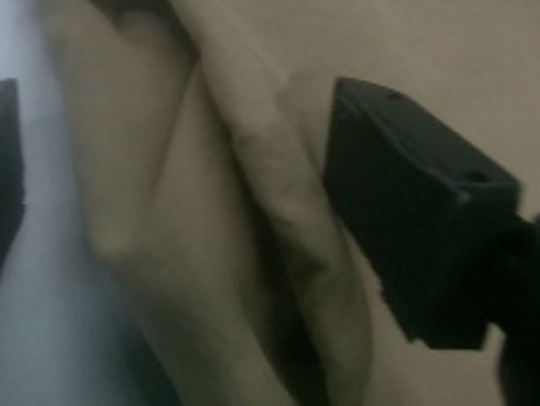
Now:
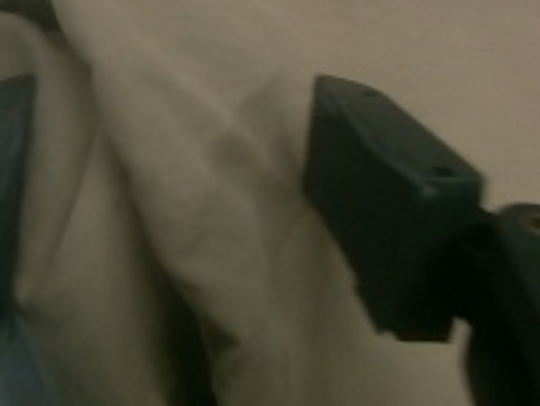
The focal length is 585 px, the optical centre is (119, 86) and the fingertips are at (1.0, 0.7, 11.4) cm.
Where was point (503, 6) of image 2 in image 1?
out of view
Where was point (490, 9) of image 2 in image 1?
[534, 4]
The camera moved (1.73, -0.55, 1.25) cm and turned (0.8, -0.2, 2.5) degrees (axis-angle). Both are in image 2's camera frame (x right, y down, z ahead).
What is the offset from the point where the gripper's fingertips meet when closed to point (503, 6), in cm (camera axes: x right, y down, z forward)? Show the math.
In image 1: out of view, so can't triangulate
Depth ≈ 12.3 cm
Right of the camera = (x - centre x) · depth / focal length = (503 - 119) · 12.3 / 585 = 8.1 cm
Down from the camera = (y - centre y) · depth / focal length = (6 - 86) · 12.3 / 585 = -1.7 cm
From the fingertips = (right, down, depth) - fingertips = (8.1, -1.7, 12.3) - (1.0, 0.7, 11.4) = (7.1, -2.4, 0.9) cm
If I closed now, would that point be between the fingertips? no
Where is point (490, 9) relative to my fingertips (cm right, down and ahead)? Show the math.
In image 1: (534, 4)
Lens distortion: small
With the camera's turn undone = (534, 4) rotated by (-0.8, 0.2, -2.5) degrees = (532, -6)
Parallax in x = 532 - 490 = 42 px
Pixels from centre = 532 - 119 = 413 px
Depth = (focal length · move right - pixels from centre · move ahead) / parallax = (585 · 1.73 - 413 · 1.25) / 42 = (1012.05 - 516.25) / 42 = 495.8 / 42 = 11.8 cm
Right of the camera = (x - centre x) · depth / focal length = (490 - 119) · 11.8 / 585 = 7.5 cm
Down from the camera = (y - centre y) · depth / focal length = (9 - 86) · 11.8 / 585 = -1.6 cm
From the fingertips = (right, down, depth) - fingertips = (7.5, -1.6, 11.8) - (1.0, 0.7, 11.4) = (6.5, -2.3, 0.4) cm
If I closed now, would that point be between the fingertips? no
